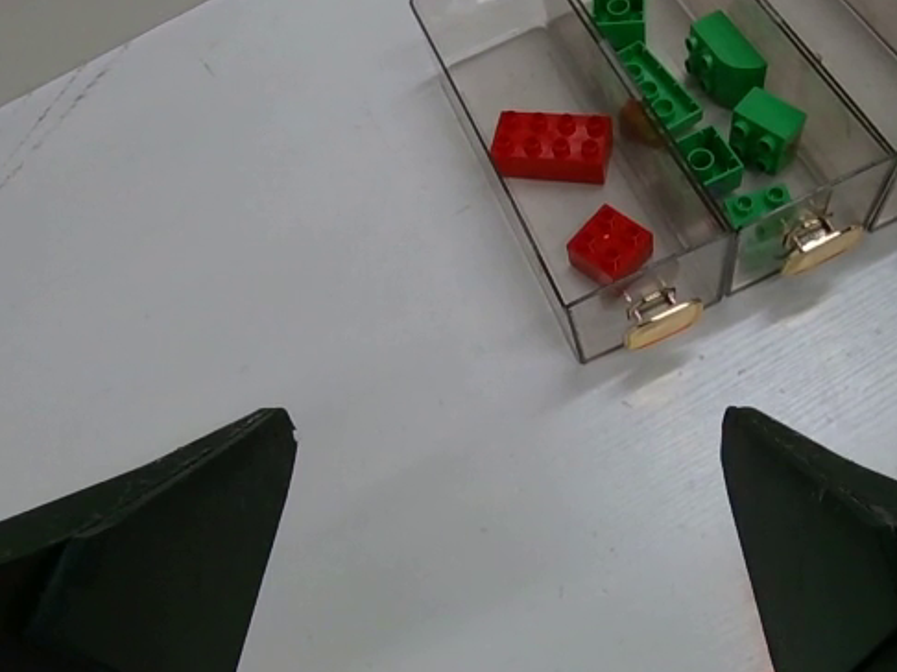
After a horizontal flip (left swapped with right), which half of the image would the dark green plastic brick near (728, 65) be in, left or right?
left
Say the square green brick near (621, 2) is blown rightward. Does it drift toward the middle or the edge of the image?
the edge
